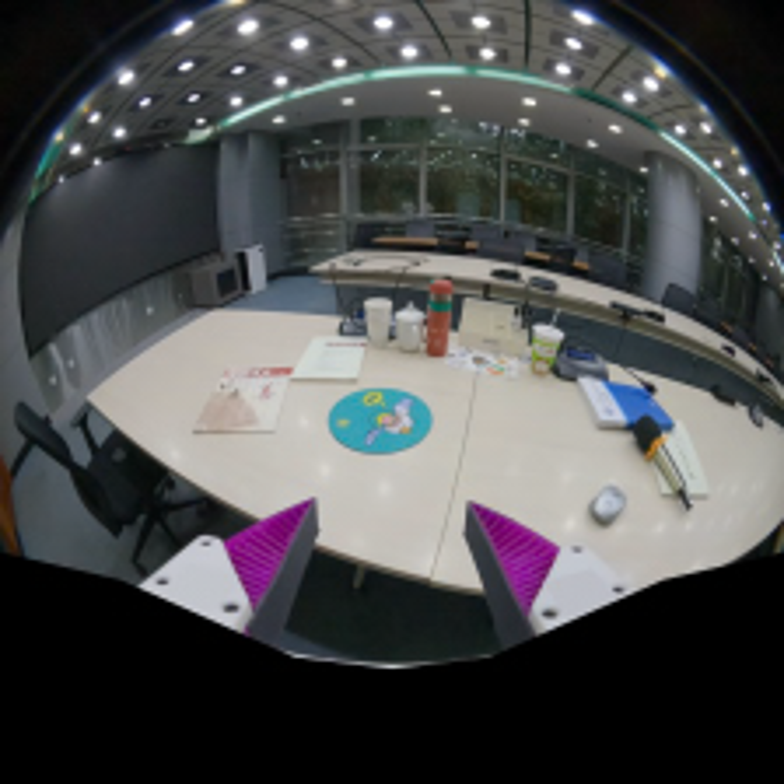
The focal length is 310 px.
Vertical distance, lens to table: 42 cm
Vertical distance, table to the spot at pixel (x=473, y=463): 0 cm
